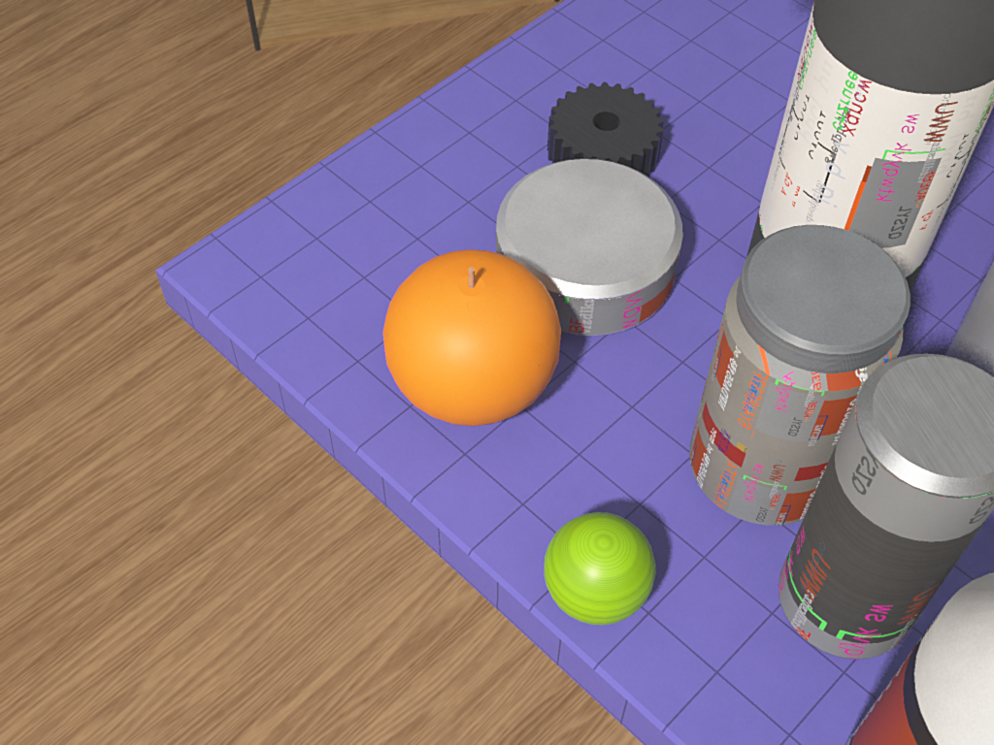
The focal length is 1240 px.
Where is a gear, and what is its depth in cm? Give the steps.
Position in the image: (606, 127)
Edge pixels: (550, 118), (662, 134)
Apparent size = sqrt((662 - 550)^2 + (134 - 118)^2) = 113 px
Physical size: about 5.6 cm
Distance from the camera = focal length * physical size / apparent size = 1240 * 5.6 / 113 = 61.5 cm
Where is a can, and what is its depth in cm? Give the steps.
Position in the image: (893, 505)
Edge pixels: (823, 475), (970, 540)
Apparent size = sqrt((970 - 823)^2 + (540 - 475)^2) = 161 px
Physical size: about 5.0 cm
Distance from the camera = focal length * physical size / apparent size = 1240 * 5.0 / 161 = 38.5 cm
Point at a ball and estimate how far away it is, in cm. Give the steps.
Position in the image: (599, 568)
Edge pixels: (599, 512), (599, 624)
Apparent size = 624 - 512 = 112 px
Physical size: about 4.1 cm
Distance from the camera = focal length * physical size / apparent size = 1240 * 4.1 / 112 = 45.4 cm
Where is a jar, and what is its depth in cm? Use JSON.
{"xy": [793, 367], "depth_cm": 42.6}
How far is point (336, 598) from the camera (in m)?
1.517
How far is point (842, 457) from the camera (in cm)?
40.2
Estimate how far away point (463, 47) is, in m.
2.106
